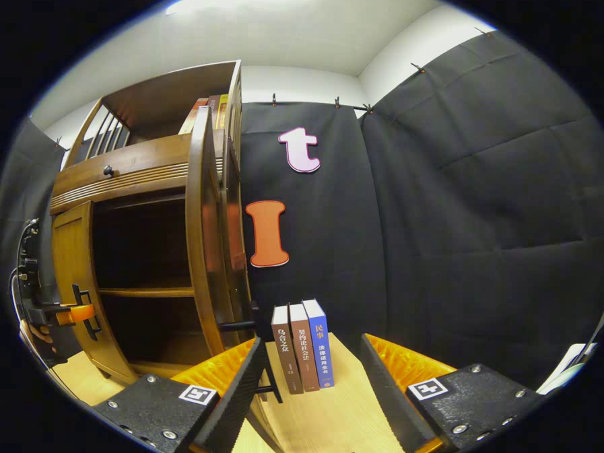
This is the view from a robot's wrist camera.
closer one (the spot at (140, 223), the spot at (454, 271)): The spot at (454, 271)
farther object (the spot at (374, 110) | the spot at (448, 302)): The spot at (374, 110)
estimated depth of the spot at (399, 284): 0.893 meters
sensor-to-spot at (338, 147) distance: 1.107 meters
